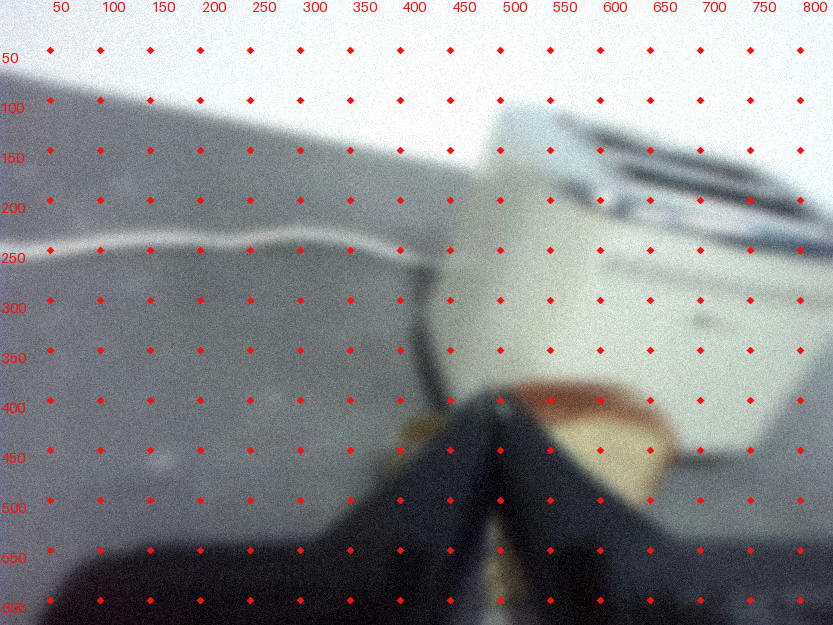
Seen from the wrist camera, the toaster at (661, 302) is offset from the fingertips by 9.2 cm to the right.
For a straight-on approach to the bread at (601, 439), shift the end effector 3.9 cm to the right and 7.0 cm down.
